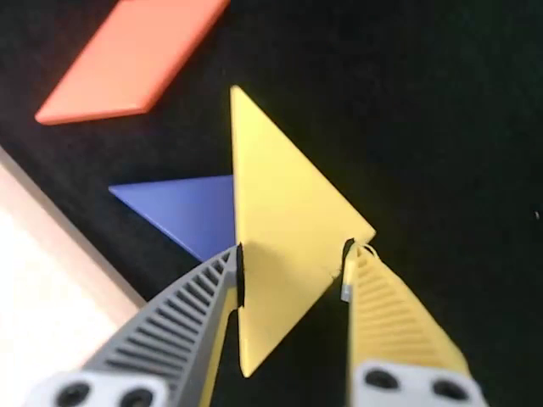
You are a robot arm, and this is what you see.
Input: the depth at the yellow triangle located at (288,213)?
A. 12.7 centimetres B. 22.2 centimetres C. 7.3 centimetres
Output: A. 12.7 centimetres
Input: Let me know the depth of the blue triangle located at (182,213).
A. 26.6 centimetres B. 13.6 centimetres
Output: B. 13.6 centimetres
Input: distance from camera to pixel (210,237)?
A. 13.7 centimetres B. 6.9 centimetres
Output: A. 13.7 centimetres
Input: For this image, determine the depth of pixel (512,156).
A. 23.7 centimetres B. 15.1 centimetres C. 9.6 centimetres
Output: B. 15.1 centimetres
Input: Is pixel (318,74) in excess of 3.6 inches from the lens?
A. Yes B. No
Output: A. Yes
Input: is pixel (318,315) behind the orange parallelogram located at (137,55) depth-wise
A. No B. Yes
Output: B. Yes
